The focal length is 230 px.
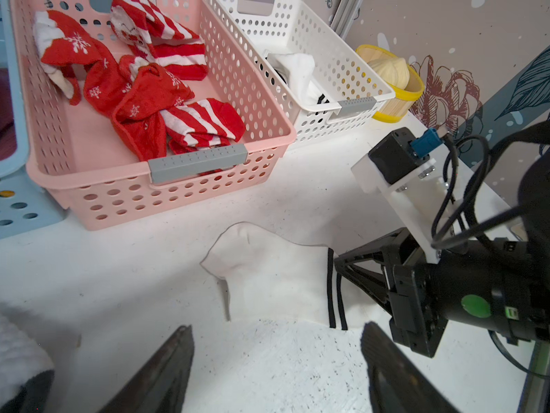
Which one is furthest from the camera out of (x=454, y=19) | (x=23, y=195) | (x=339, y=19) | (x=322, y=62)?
(x=339, y=19)

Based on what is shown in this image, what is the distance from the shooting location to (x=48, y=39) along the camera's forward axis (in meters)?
0.224

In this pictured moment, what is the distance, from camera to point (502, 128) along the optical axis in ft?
1.624

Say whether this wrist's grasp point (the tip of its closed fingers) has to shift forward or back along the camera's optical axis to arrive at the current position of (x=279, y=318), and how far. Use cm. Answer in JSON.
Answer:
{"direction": "forward", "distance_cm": 12.9}

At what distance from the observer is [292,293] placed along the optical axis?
0.241 m

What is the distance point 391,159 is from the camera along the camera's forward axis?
172mm

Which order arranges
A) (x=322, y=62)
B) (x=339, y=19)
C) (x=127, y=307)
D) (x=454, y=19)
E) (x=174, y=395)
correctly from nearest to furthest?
(x=174, y=395), (x=127, y=307), (x=322, y=62), (x=454, y=19), (x=339, y=19)

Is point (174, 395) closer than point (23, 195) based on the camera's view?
Yes

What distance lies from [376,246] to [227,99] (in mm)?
276

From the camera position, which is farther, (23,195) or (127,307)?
(127,307)

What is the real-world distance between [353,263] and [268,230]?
0.097 m

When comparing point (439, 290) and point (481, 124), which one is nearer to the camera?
point (439, 290)

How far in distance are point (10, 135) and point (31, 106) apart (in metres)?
0.057

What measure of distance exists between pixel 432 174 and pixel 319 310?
158 millimetres

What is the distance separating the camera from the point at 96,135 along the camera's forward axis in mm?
259

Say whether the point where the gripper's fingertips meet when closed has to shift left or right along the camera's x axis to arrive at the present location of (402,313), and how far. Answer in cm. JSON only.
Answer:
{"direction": "right", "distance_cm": 9.2}

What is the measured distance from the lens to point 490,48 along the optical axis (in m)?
0.467

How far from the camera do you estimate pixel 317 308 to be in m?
0.241

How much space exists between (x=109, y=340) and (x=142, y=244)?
2.97 inches

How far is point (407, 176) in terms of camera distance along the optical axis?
0.168 meters

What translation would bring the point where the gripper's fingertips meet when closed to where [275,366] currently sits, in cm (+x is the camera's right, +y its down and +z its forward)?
(0.0, 8.1, 10.7)

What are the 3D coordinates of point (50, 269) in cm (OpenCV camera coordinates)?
(-18.3, 4.8, 18.9)

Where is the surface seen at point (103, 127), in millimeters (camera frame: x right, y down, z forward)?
(-199, -86, 267)

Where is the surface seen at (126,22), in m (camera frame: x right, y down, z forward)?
(-0.186, -0.215, 0.284)

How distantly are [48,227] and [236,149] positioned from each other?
177mm

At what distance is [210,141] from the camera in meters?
0.272

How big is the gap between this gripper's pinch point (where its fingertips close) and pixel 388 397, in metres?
0.043
